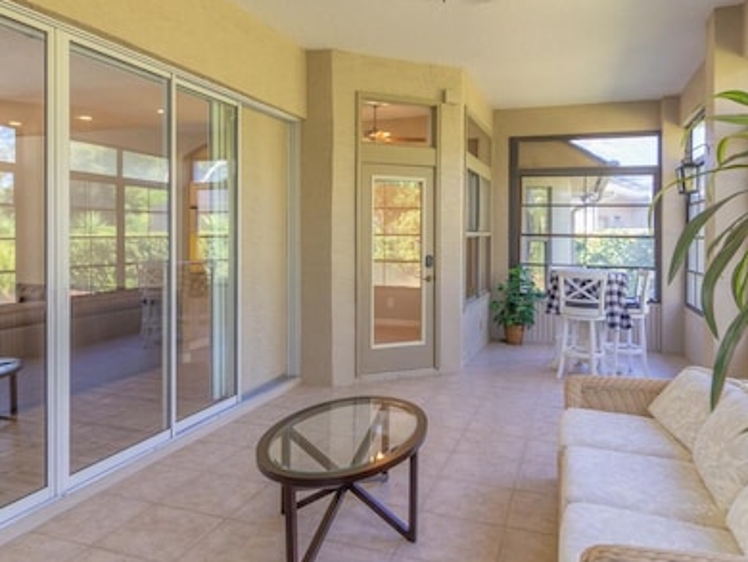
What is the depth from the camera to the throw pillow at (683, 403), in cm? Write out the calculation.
Opposite edges: (707, 368), (672, 438)
True span parallel to the image plane ≈ 36.0 cm
Apparent span = sqrt((707 - 672)^2 + (438 - 368)^2) = 78 px
Focal length ≈ 560 px
Distance from the camera = focal length * true span / apparent span = 560 * 36.0 / 78 = 258.5 cm
